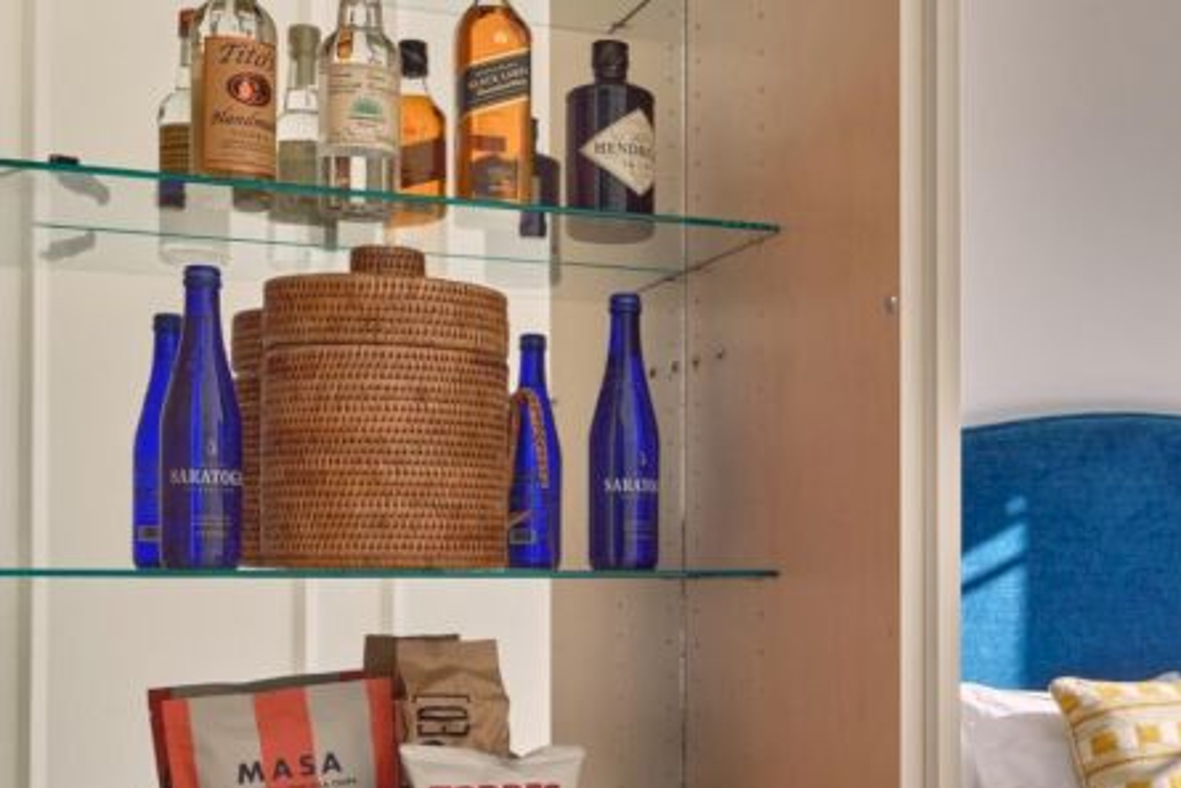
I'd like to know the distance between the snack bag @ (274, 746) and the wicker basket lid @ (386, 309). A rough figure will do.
0.5 m
